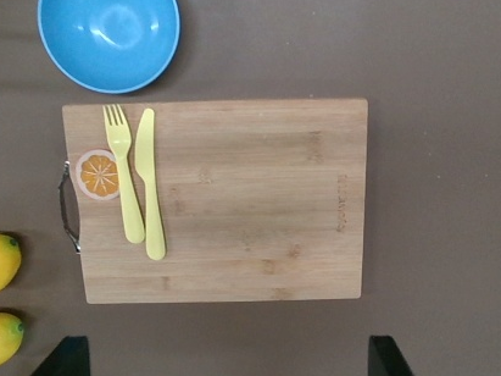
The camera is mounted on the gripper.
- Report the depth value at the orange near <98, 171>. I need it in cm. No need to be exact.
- about 52 centimeters
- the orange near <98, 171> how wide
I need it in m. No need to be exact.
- about 0.05 meters
